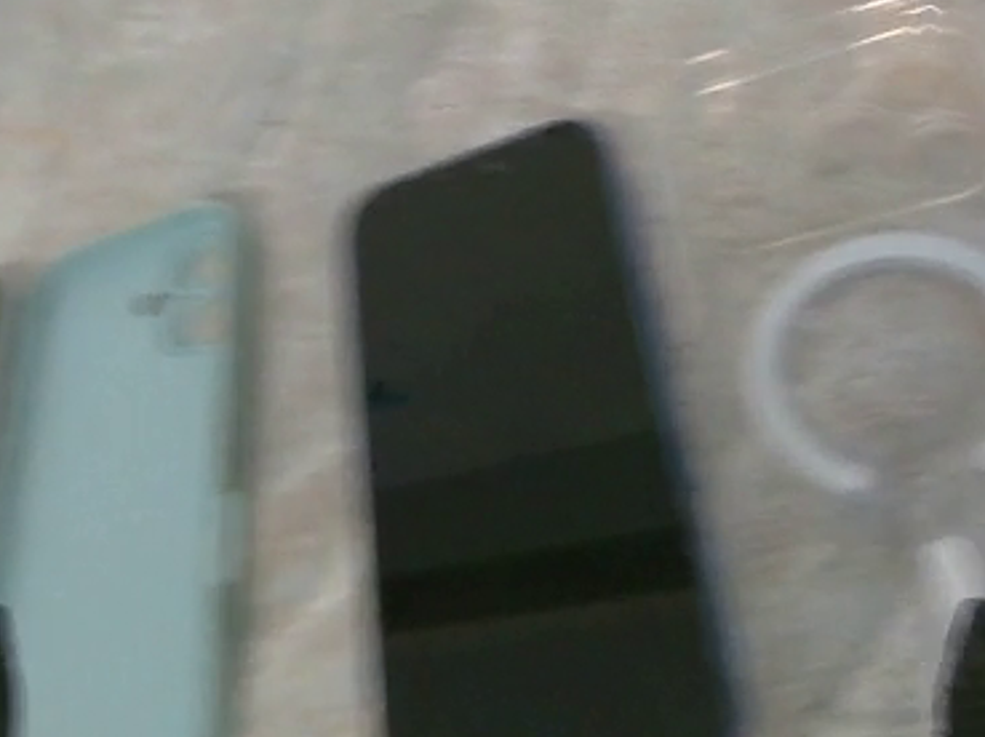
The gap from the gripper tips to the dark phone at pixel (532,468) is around 11.9 cm.
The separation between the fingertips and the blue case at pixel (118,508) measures 19.1 cm.
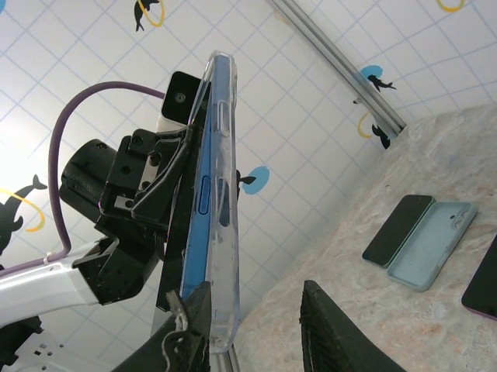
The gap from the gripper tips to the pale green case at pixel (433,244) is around 43.2 cm.
